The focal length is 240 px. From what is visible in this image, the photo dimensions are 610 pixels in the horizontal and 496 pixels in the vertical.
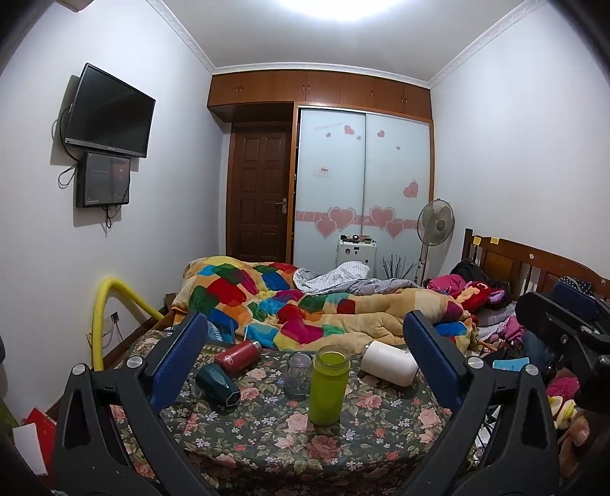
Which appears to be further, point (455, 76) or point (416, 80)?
point (416, 80)

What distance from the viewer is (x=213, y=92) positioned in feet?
6.833

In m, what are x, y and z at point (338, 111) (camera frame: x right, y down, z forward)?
(0.347, -1.401, 2.151)

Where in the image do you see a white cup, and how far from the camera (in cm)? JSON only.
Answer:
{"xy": [389, 361], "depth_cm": 45.3}

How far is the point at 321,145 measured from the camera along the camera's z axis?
87.75 inches

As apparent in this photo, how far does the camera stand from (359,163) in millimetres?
2246

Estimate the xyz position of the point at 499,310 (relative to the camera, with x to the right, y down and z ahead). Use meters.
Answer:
(1.075, 0.360, 0.929)

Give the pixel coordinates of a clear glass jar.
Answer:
(298,373)

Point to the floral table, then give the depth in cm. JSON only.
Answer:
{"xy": [366, 439], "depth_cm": 31.4}

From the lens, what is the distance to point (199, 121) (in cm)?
202.0

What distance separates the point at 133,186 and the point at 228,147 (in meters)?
1.808

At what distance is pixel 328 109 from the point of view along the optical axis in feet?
7.059

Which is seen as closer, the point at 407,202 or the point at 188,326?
the point at 188,326

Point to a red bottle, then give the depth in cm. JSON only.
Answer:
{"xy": [238, 351], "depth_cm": 50.3}

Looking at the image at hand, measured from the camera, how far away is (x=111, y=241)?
3.455 ft

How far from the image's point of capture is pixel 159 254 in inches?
63.85

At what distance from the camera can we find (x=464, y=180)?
1.645m

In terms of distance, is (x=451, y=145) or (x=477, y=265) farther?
(x=451, y=145)

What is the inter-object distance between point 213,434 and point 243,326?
1.673ft

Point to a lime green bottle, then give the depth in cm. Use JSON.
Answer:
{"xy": [328, 385], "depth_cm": 32.3}

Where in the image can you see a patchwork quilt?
[305,305]

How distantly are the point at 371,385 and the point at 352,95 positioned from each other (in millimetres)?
2515

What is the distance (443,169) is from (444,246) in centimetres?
79.3
